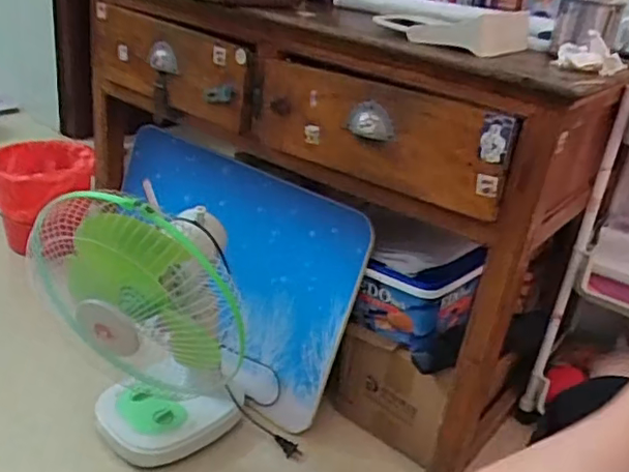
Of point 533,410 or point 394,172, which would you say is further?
point 533,410

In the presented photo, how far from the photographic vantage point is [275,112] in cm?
87.7

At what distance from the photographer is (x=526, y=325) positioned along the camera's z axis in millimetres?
1061

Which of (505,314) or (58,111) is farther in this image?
(58,111)

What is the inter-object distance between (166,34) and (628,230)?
810mm

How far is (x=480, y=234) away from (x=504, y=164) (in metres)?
0.11

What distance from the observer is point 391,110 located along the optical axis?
76.4cm

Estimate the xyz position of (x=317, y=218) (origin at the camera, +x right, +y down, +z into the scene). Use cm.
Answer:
(0.4, -2.7, 98.2)

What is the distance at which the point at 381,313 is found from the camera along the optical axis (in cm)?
96.8

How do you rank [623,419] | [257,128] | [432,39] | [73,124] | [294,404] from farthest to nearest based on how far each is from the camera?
[73,124] → [294,404] → [257,128] → [432,39] → [623,419]

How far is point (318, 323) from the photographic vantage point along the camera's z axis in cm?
100.8

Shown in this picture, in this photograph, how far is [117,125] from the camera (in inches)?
45.80

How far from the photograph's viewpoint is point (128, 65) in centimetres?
105.6

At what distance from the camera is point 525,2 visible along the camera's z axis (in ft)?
3.40

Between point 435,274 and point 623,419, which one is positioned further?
point 435,274

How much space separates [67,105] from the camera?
1959 millimetres

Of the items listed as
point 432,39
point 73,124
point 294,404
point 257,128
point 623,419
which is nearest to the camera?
point 623,419

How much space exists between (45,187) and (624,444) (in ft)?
4.05

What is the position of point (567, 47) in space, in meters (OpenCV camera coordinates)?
(0.305, -0.228, 0.744)

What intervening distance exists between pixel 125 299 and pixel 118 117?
46.8 centimetres

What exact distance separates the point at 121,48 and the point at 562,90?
726mm

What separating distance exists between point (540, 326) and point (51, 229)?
0.79 metres

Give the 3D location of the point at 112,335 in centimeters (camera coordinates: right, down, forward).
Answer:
(-25.5, 12.6, 77.7)
